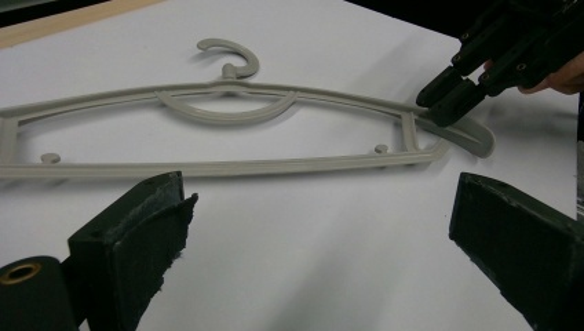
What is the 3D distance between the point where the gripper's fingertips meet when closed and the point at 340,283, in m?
0.09

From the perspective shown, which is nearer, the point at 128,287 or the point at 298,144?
the point at 128,287

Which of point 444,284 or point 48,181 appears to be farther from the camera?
point 48,181

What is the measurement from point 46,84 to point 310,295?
29.4 centimetres

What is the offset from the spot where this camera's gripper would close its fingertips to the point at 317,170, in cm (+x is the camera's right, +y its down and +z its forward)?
(1.0, -0.4, 11.9)

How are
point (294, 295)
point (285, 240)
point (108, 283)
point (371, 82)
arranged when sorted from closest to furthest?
1. point (108, 283)
2. point (294, 295)
3. point (285, 240)
4. point (371, 82)

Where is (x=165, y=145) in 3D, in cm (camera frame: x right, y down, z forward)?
(-10.0, -1.6, 23.6)

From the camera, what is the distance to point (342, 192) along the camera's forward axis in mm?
222

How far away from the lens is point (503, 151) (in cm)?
27.2

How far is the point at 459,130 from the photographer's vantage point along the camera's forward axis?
0.27 meters

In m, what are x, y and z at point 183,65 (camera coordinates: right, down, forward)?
(-0.113, -0.105, 0.312)

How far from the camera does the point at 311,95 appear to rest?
0.29m

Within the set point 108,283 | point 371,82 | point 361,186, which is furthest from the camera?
point 371,82

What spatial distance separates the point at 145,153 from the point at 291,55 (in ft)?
0.66

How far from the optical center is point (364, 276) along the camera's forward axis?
0.18 m

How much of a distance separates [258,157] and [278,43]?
0.630ft

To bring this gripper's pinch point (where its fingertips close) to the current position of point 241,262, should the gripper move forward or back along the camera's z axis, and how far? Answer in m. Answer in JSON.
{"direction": "forward", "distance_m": 0.065}

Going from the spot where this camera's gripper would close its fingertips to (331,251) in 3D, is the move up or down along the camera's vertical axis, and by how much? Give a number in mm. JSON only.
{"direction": "down", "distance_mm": 47}

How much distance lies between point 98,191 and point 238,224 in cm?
9.9

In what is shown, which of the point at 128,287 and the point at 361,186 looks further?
the point at 361,186

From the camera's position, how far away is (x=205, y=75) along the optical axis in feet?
1.00

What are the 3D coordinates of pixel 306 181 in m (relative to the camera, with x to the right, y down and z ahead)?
(0.011, 0.012, 0.226)

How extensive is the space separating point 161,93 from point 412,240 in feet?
0.80

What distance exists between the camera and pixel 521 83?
224mm

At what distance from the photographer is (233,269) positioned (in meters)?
0.17

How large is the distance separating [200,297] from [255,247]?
0.136ft

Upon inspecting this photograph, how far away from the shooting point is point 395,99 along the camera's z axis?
0.31 meters
